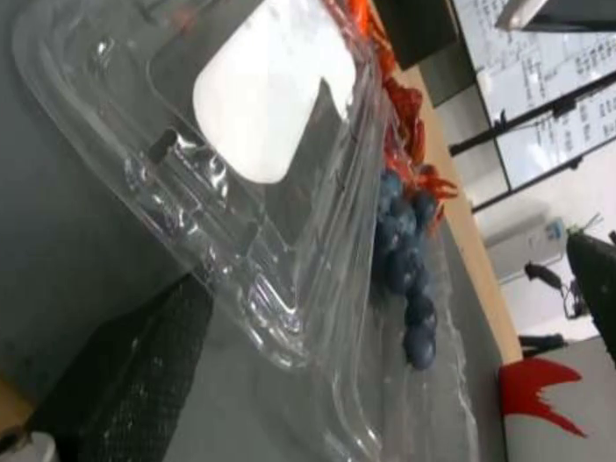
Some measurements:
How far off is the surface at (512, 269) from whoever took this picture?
300.9 cm or so.

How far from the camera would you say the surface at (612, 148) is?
Somewhere near 248.1 cm.

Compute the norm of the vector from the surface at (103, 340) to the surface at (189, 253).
Best guess: 4.9 cm.

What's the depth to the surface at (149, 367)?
8.7 cm.

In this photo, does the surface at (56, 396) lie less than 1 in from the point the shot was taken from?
no

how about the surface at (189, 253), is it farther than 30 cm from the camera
no

